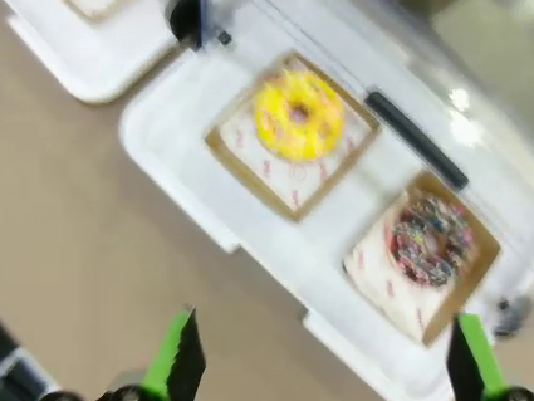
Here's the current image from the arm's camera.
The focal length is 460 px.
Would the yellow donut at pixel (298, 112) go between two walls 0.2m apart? yep
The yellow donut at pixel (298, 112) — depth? 46.8cm
